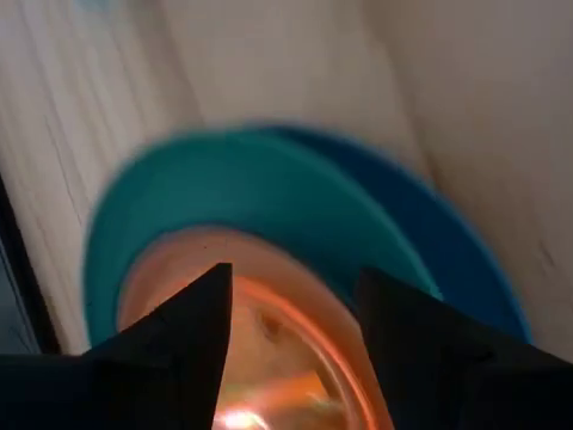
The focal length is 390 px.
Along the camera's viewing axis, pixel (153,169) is 229 millimeters out.
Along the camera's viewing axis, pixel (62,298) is 344 millimeters out.
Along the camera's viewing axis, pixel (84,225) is 312 millimeters out.
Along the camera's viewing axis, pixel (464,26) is 164 millimeters out.
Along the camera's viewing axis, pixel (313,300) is 174 millimeters out.
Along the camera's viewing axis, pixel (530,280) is 166 millimeters out.
